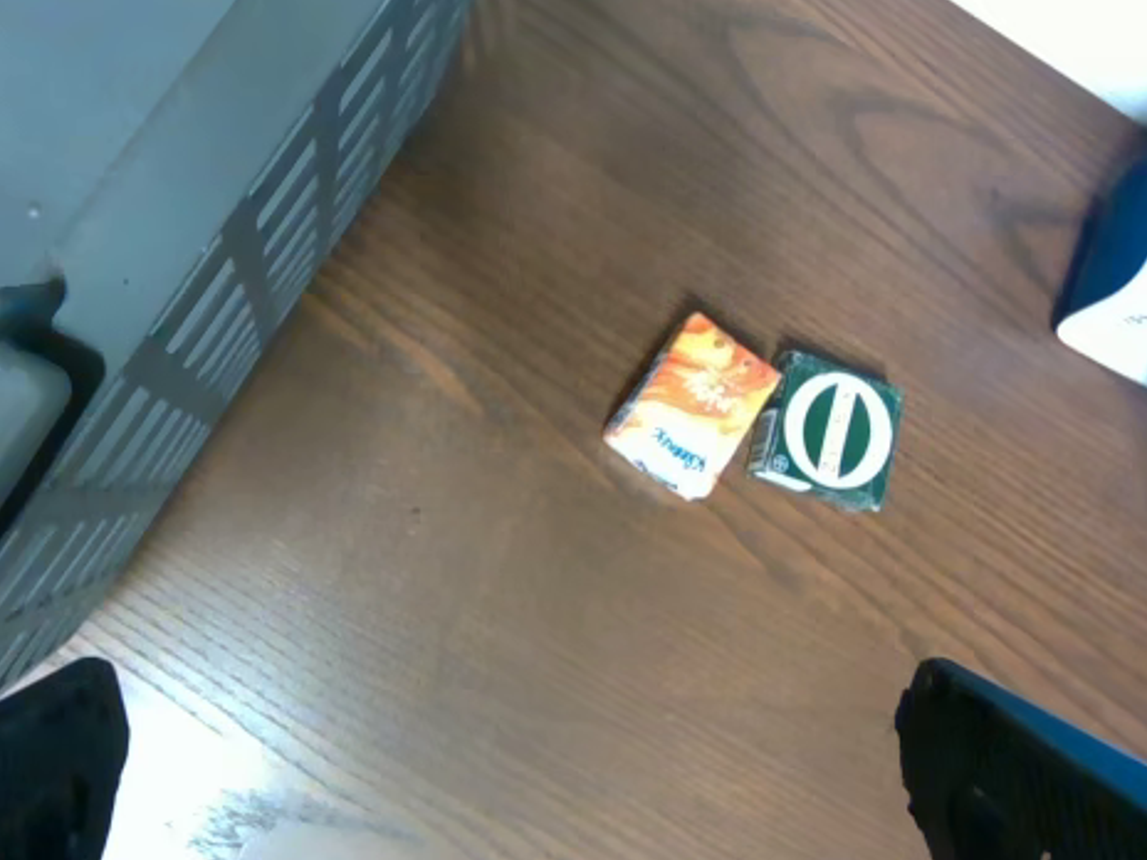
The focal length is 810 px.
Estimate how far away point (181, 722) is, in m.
0.347
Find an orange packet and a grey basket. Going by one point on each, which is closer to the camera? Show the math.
Orange packet: pixel (683, 421), depth ≈ 36.9 cm
Grey basket: pixel (189, 211), depth ≈ 17.5 cm
Compare the depths: 17.5 < 36.9
Closer to the camera: grey basket
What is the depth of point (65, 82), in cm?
36.9
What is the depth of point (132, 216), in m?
0.172
